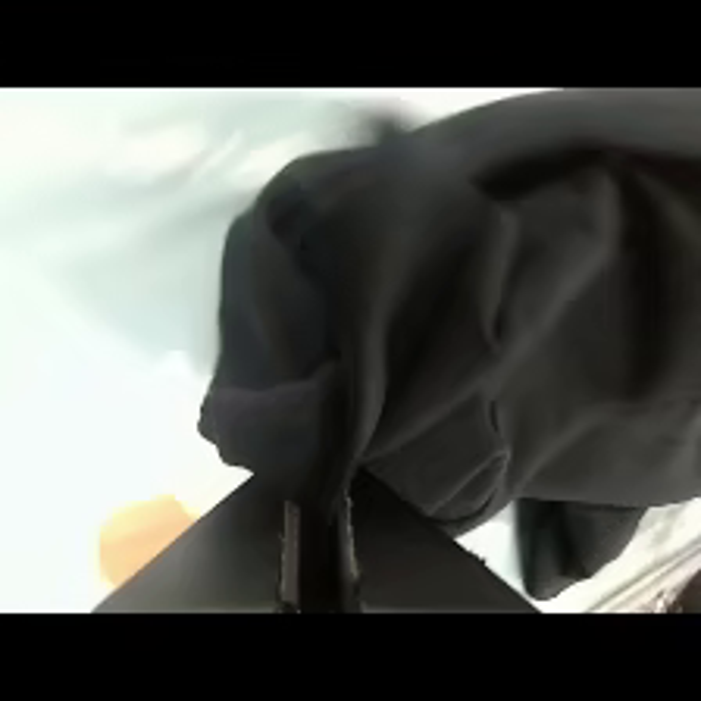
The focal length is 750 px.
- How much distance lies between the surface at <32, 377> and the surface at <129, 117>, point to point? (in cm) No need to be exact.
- 7 centimetres
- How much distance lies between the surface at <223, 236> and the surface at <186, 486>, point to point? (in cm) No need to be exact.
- 8 centimetres
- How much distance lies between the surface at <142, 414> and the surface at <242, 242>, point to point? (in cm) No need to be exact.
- 6 centimetres
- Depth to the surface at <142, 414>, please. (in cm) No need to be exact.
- 22 centimetres
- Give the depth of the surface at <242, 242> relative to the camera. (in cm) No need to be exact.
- 21 centimetres
